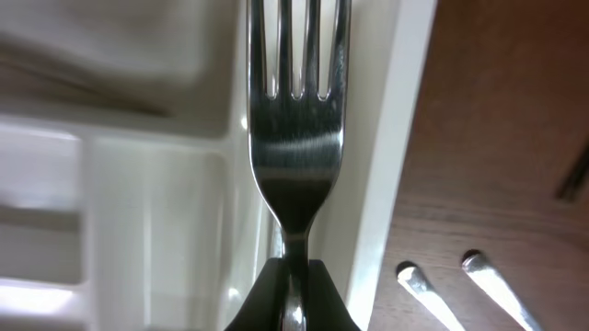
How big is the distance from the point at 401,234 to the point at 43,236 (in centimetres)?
27.0

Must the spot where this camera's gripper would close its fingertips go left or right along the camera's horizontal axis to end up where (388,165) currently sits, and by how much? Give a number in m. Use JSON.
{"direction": "right", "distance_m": 0.053}

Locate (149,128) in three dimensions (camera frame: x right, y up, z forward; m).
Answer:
(-0.084, 0.021, 0.175)

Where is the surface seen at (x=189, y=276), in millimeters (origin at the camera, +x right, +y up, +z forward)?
(-80, -87, 231)

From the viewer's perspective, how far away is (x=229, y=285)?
23.3cm

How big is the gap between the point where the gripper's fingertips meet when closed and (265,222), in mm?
128

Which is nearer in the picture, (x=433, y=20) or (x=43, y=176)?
(x=433, y=20)

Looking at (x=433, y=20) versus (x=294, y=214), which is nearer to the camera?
(x=294, y=214)

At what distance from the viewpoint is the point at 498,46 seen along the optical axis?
196 millimetres

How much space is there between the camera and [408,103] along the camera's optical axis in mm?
156

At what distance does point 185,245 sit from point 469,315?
0.761ft

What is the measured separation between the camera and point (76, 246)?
21.7cm

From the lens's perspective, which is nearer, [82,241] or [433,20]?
[433,20]

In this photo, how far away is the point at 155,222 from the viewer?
22.2cm

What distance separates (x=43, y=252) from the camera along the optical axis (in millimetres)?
210

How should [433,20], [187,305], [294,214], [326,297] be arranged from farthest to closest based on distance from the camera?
1. [187,305]
2. [433,20]
3. [294,214]
4. [326,297]

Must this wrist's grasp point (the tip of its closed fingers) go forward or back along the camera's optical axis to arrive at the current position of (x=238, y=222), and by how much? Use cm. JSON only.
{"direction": "forward", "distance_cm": 12.7}

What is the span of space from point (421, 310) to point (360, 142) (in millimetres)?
154

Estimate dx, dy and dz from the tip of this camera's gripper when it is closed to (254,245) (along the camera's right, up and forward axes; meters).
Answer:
(-0.028, -0.026, 0.131)

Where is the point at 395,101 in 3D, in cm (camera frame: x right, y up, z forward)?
(5.4, 3.3, 15.6)

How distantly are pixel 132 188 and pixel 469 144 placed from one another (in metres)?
0.235

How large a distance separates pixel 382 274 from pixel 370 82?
14.7 centimetres

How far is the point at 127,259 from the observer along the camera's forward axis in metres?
0.206

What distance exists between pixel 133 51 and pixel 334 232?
7.31 inches

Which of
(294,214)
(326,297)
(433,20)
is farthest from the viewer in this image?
(433,20)

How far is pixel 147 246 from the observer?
22.5 cm

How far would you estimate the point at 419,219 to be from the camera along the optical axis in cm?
22.2
